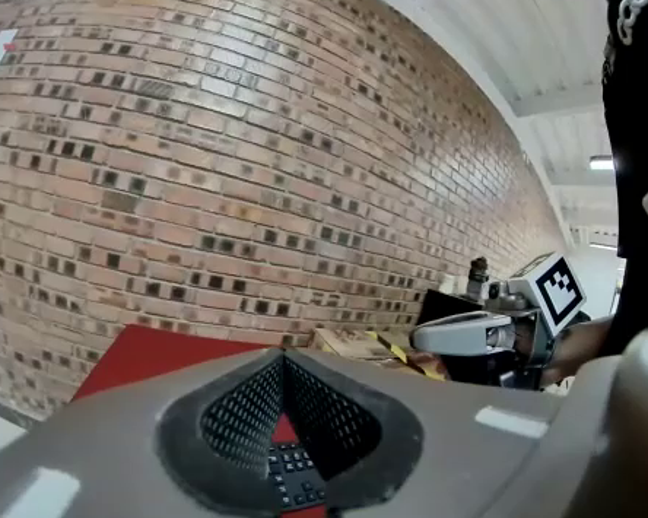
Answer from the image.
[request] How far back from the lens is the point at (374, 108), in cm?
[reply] I'd estimate 80 centimetres.
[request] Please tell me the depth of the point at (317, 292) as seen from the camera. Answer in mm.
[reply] Roughly 826 millimetres.
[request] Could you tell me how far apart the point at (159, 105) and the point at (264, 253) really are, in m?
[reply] Best guess: 0.58 metres.
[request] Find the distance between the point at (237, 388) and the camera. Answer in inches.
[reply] About 3 inches from the camera.
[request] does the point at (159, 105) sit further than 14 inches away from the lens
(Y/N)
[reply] Y.
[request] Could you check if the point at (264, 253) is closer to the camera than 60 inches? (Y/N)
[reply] Y.
